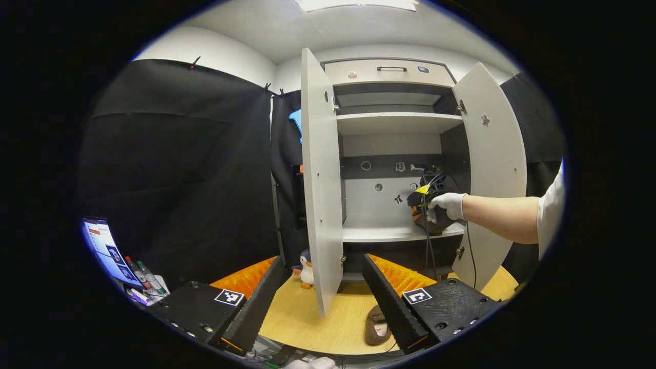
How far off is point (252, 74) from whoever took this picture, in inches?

About 42.8 in from the camera.

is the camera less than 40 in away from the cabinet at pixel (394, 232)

yes

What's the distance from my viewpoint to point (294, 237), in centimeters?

Looks like 112.7 cm.

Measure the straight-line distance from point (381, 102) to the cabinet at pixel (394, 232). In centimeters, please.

Approximately 61.2 cm.

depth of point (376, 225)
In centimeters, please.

Approximately 57.8 cm.

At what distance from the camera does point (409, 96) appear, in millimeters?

The depth is 517 mm.

